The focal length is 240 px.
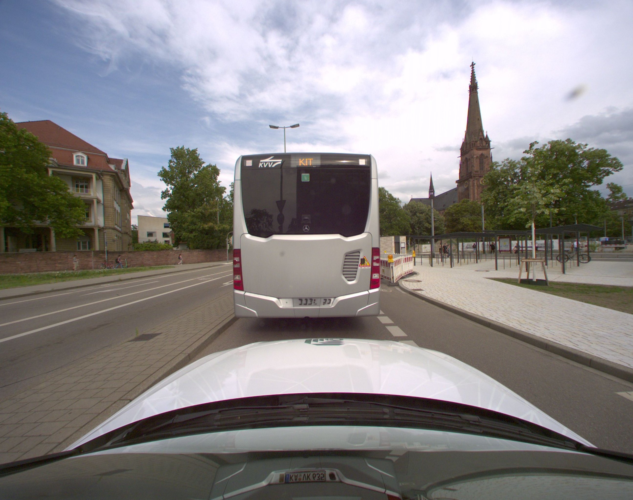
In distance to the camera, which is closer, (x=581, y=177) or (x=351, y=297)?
(x=351, y=297)

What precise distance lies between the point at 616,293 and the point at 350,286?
11.0 m

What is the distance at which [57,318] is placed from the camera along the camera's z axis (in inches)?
255

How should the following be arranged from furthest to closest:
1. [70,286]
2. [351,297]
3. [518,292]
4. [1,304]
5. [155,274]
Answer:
[155,274]
[70,286]
[1,304]
[518,292]
[351,297]

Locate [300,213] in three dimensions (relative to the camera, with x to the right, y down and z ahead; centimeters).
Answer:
(-35, -58, 392)

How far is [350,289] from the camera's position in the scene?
3.93 meters

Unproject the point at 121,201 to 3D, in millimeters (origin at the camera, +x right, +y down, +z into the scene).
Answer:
(-41207, -9692, 48872)

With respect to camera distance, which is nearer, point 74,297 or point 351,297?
point 351,297

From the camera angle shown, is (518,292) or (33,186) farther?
(33,186)

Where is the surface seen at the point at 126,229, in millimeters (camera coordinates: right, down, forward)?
(-42930, -4243, 52314)

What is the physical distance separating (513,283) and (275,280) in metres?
10.8

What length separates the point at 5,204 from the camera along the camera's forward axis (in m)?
22.2

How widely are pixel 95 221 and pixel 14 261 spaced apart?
1254cm

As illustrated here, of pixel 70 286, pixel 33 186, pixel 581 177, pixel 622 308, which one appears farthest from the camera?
pixel 581 177

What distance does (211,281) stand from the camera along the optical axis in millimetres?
13529

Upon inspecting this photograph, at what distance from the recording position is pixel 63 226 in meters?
27.4

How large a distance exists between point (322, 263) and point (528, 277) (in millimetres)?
11594

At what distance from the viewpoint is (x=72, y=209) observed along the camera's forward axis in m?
28.3

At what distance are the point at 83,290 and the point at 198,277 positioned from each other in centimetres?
574

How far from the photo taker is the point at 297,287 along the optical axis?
3.97 metres

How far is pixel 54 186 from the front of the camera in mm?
27400

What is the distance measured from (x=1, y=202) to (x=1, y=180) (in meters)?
2.03

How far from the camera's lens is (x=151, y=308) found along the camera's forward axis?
7.01 metres
